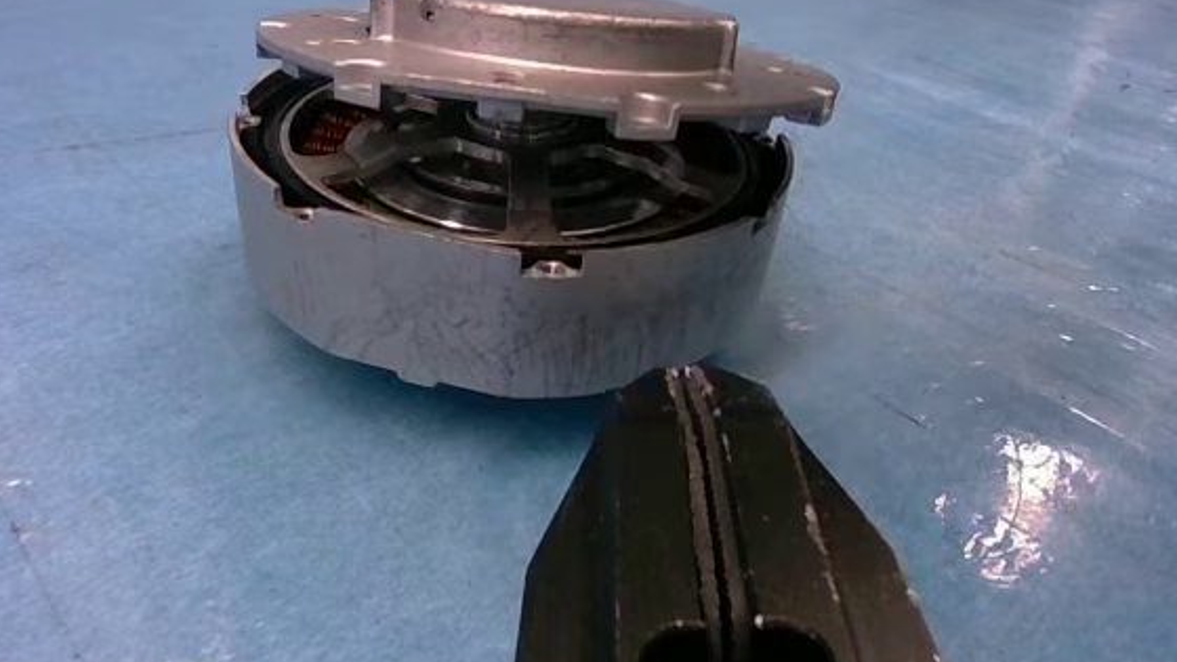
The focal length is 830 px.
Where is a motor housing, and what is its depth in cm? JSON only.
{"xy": [492, 291], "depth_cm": 10.8}
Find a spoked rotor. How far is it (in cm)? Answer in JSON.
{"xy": [501, 177], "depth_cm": 12.6}
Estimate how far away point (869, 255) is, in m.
0.19
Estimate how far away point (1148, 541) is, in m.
0.13
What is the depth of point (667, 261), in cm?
11.3
